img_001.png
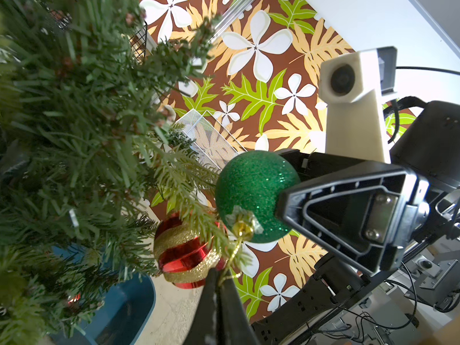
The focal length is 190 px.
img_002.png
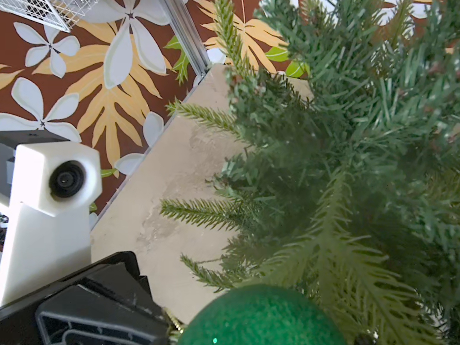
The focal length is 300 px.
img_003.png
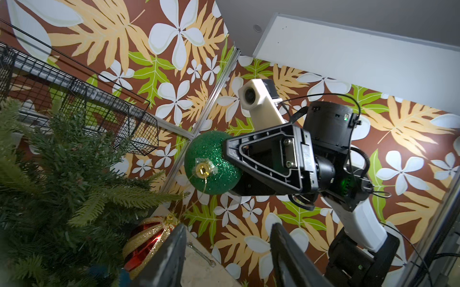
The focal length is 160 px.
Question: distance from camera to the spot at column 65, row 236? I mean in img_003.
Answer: 8 in

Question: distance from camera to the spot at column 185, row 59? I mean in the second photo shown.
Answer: 32 in

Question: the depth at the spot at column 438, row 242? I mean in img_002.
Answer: 4 in

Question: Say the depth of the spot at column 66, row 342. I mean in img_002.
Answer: 6 in

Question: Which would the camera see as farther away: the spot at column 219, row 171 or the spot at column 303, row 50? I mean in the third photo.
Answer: the spot at column 303, row 50

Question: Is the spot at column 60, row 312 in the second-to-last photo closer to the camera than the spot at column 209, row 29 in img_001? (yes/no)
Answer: no

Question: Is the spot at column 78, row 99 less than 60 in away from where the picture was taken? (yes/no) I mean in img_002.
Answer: yes

